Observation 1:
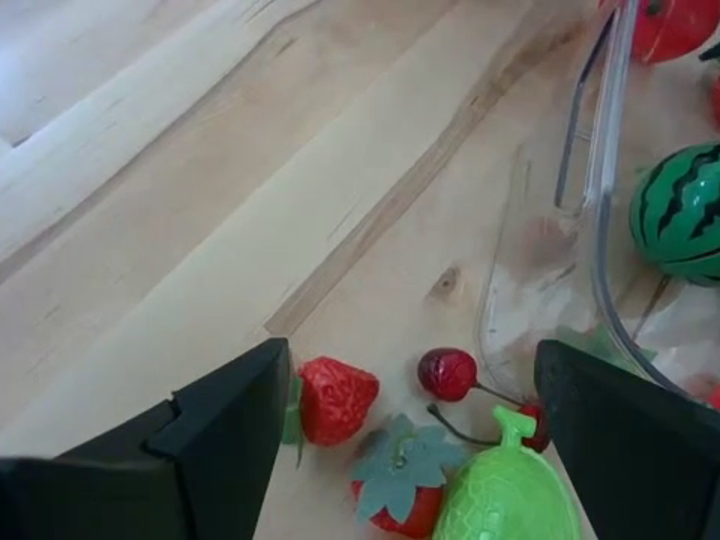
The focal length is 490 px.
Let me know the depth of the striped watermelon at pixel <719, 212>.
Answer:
The distance from the camera to the striped watermelon at pixel <719, 212> is 18.2cm.
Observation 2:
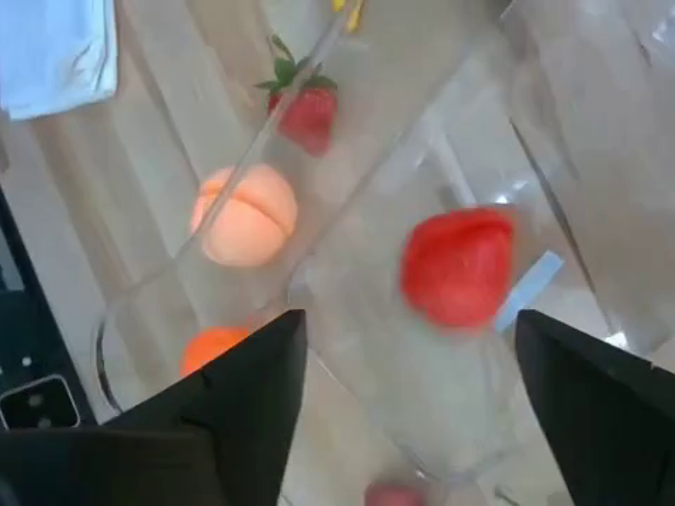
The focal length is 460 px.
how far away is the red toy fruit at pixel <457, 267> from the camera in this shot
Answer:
The red toy fruit at pixel <457, 267> has a depth from the camera of 17.9cm.
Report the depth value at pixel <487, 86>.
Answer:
Pixel <487, 86> sits 19.8cm from the camera.
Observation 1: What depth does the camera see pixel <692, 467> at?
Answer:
The image puts pixel <692, 467> at a depth of 6.1cm.
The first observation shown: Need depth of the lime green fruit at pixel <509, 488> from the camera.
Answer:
The camera sees the lime green fruit at pixel <509, 488> at a depth of 16.0cm.
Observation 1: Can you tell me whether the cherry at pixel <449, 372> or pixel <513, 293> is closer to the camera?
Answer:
Of the cherry at pixel <449, 372> and pixel <513, 293>, the lower depth value goes to the cherry at pixel <449, 372>.
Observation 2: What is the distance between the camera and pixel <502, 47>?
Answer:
The estimated depth of pixel <502, 47> from the camera is 19.3cm.
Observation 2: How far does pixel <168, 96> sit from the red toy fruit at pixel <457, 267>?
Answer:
Taking depth into account, the red toy fruit at pixel <457, 267> and pixel <168, 96> are 21.4cm apart.
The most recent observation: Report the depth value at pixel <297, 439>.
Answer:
Pixel <297, 439> appears at a camera distance of 27.7cm.
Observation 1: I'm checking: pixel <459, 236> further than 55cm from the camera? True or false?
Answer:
false
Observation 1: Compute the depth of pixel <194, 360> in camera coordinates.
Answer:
In camera coordinates, pixel <194, 360> has a depth of 19.4cm.
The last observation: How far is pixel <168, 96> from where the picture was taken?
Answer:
Relative to the camera, pixel <168, 96> sits at a depth of 29.1cm.
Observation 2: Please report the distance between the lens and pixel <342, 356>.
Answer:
From the lens, pixel <342, 356> is about 25.4cm away.
